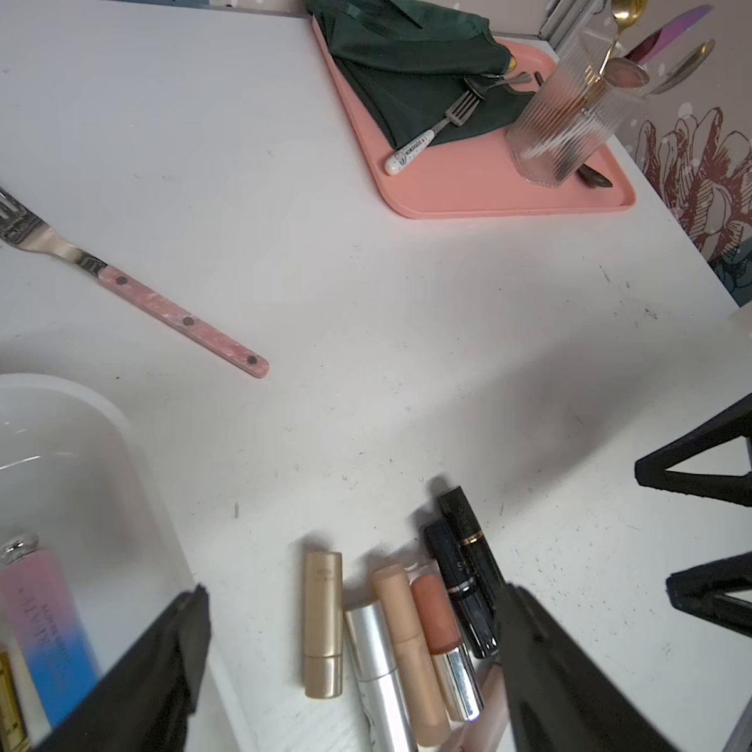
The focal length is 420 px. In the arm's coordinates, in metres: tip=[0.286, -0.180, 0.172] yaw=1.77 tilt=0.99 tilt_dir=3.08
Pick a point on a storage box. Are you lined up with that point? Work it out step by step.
Storage box: pixel (125, 442)
Where the gripper would land, going straight down: (249, 602)
Gap right in the image ≈ -0.067 m
Gap up in the image ≈ 0.057 m
Image right, in the arm's axes = (cos(yaw), sin(yaw)) = (cos(1.77), sin(1.77)) = (-0.198, 0.980)
Image up, in the arm's axes = (-sin(yaw), cos(yaw)) = (-0.980, -0.198)
Move = gap right × image right + gap up × image up = -0.067 × (-0.198, 0.980) + 0.057 × (-0.980, -0.198) = (-0.043, -0.077) m
Target = tip + move = (0.286, -0.180) + (-0.043, -0.077) = (0.243, -0.257) m
Distance to move = √((-0.043)² + (-0.077)²) = 0.088 m
Lined up (within 0.02 m)? 0.088 ≥ 0.02, so no
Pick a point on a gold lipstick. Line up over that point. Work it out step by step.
Gold lipstick: pixel (323, 625)
Where the gripper would land, going straight down: (249, 602)
Gap right in the image ≈ 0.037 m
Gap up in the image ≈ -0.009 m
Image right, in the arm's axes = (cos(yaw), sin(yaw)) = (cos(1.77), sin(1.77)) = (-0.198, 0.980)
Image up, in the arm's axes = (-sin(yaw), cos(yaw)) = (-0.980, -0.198)
Move = gap right × image right + gap up × image up = 0.037 × (-0.198, 0.980) + (-0.009) × (-0.980, -0.198) = (0.001, 0.038) m
Target = tip + move = (0.286, -0.180) + (0.001, 0.038) = (0.287, -0.142) m
Distance to move = √(0.001² + 0.038²) = 0.038 m
Lined up before the move (within 0.02 m)? 0.038 ≥ 0.02, so no
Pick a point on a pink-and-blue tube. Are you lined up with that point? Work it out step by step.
Pink-and-blue tube: pixel (46, 637)
Where the gripper would land, going straight down: (249, 602)
Gap right in the image ≈ -0.087 m
Gap up in the image ≈ -0.011 m
Image right, in the arm's axes = (cos(yaw), sin(yaw)) = (cos(1.77), sin(1.77)) = (-0.198, 0.980)
Image up, in the arm's axes = (-sin(yaw), cos(yaw)) = (-0.980, -0.198)
Move = gap right × image right + gap up × image up = -0.087 × (-0.198, 0.980) + (-0.011) × (-0.980, -0.198) = (0.028, -0.083) m
Target = tip + move = (0.286, -0.180) + (0.028, -0.083) = (0.314, -0.263) m
Distance to move = √(0.028² + (-0.083)²) = 0.088 m
Lined up (within 0.02 m)? 0.088 ≥ 0.02, so no
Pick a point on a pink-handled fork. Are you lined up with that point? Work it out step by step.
Pink-handled fork: pixel (150, 302)
Where the gripper would land, going straight down: (249, 602)
Gap right in the image ≈ -0.080 m
Gap up in the image ≈ 0.157 m
Image right, in the arm's axes = (cos(yaw), sin(yaw)) = (cos(1.77), sin(1.77)) = (-0.198, 0.980)
Image up, in the arm's axes = (-sin(yaw), cos(yaw)) = (-0.980, -0.198)
Move = gap right × image right + gap up × image up = -0.080 × (-0.198, 0.980) + 0.157 × (-0.980, -0.198) = (-0.138, -0.109) m
Target = tip + move = (0.286, -0.180) + (-0.138, -0.109) = (0.148, -0.289) m
Distance to move = √((-0.138)² + (-0.109)²) = 0.176 m
Lined up (within 0.02 m)? 0.176 ≥ 0.02, so no
